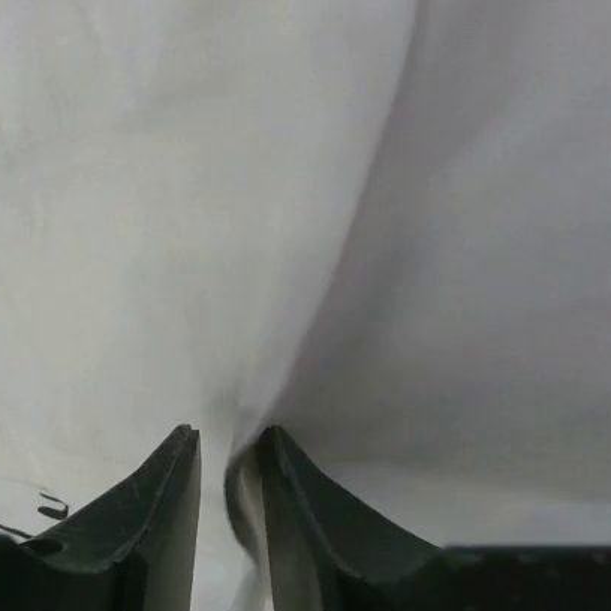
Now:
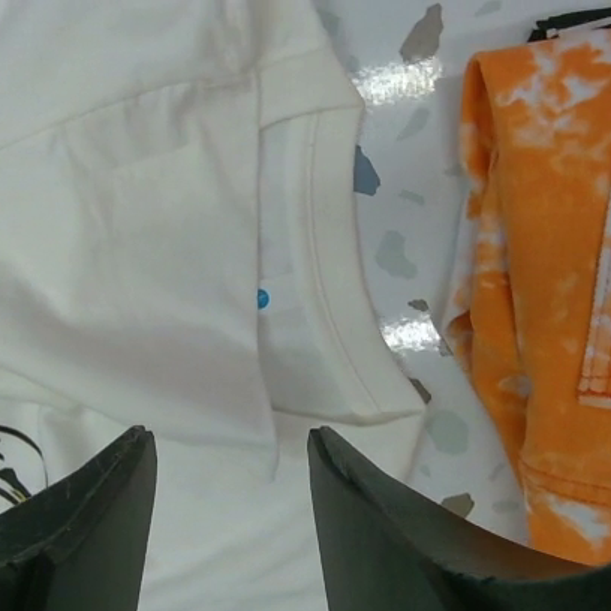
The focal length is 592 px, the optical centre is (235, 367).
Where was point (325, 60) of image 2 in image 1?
out of view
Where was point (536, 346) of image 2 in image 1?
out of view
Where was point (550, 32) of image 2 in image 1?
out of view
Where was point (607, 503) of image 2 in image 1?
out of view
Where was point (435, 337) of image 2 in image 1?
out of view
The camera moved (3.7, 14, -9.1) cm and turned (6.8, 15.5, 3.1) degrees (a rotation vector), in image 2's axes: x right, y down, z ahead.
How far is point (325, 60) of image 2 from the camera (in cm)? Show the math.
Same point in image 1: out of view, so can't triangulate
Depth ≈ 22.8 cm
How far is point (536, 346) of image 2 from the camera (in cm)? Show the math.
Same point in image 1: out of view, so can't triangulate
Depth ≈ 20.9 cm
